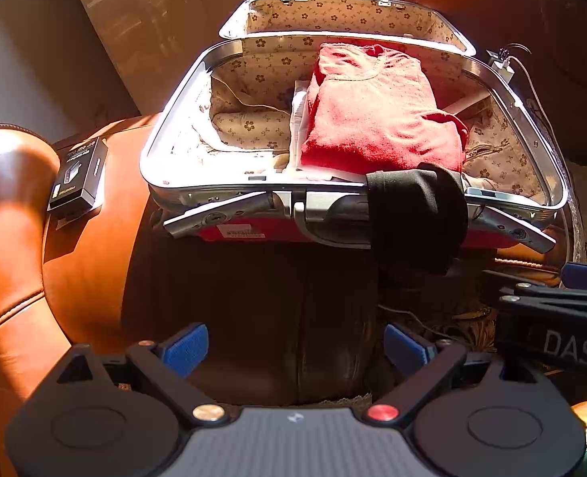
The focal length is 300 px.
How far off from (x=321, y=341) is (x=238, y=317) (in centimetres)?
11.6

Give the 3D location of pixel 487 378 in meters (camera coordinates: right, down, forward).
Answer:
(0.057, 0.040, 0.066)

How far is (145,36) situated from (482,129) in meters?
1.022

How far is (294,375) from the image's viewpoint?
1.289 feet

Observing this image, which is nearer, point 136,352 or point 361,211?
point 136,352

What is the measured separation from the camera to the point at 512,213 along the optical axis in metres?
0.232

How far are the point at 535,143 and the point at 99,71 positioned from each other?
1239 mm

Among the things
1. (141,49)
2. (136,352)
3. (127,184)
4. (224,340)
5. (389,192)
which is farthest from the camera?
(141,49)

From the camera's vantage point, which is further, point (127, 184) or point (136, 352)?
point (127, 184)

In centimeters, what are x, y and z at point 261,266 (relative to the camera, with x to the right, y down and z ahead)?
(-4.2, 3.7, 39.3)

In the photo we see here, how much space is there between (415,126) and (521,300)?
0.824 ft

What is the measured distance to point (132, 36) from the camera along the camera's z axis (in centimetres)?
72.1

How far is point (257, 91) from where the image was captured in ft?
1.641

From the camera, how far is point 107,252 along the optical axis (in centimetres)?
41.0

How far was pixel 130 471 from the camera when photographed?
0.034m

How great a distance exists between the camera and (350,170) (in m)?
0.287

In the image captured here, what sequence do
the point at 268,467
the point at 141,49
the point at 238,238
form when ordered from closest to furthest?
the point at 268,467 → the point at 238,238 → the point at 141,49

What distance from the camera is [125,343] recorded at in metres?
0.405

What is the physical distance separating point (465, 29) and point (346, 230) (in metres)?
0.711

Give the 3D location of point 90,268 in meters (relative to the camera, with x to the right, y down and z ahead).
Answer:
(-0.338, 0.046, 0.408)

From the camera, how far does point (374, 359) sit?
40.6 centimetres

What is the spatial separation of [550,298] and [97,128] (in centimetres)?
85.4
